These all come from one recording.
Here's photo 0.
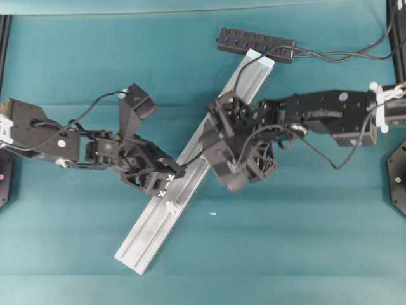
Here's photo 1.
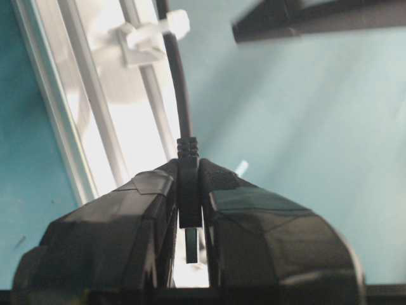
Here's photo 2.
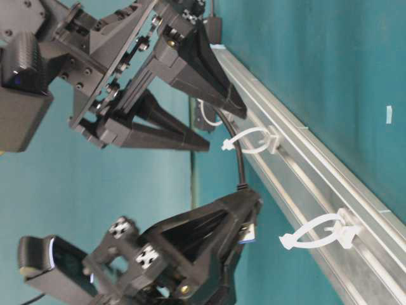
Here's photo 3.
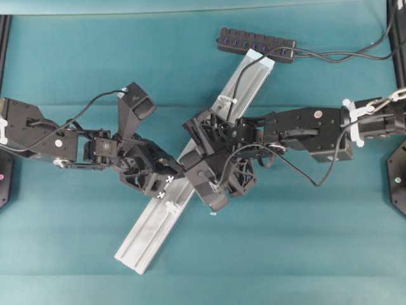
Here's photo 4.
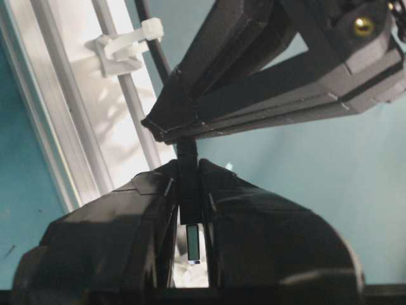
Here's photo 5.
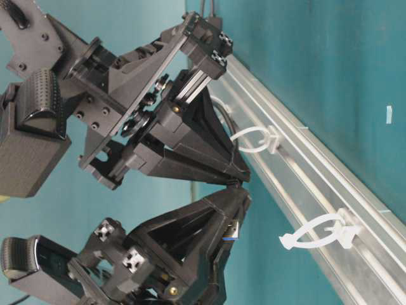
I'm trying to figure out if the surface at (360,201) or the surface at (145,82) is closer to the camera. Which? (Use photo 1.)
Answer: The surface at (145,82)
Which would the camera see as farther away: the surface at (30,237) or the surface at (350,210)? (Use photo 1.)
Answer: The surface at (350,210)
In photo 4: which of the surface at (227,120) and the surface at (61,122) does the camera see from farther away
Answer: The surface at (61,122)
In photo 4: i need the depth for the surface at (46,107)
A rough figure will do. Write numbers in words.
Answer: Eighteen centimetres
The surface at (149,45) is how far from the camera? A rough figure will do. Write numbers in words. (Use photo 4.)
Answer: Nineteen centimetres
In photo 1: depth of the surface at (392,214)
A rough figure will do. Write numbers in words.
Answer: Thirty-seven centimetres
